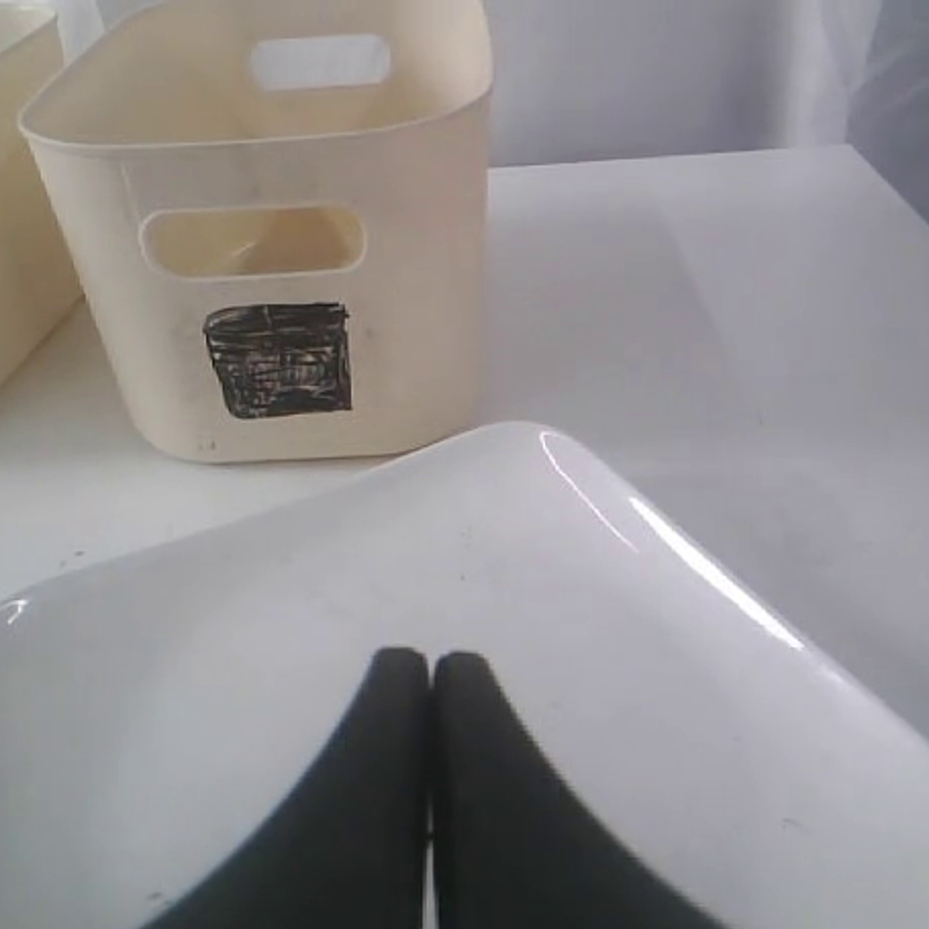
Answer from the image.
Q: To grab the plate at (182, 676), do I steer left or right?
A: left
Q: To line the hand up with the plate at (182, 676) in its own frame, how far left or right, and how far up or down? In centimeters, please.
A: 7.7 centimetres left / 11.4 centimetres down
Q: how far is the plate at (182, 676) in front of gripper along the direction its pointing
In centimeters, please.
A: about 18.3 centimetres
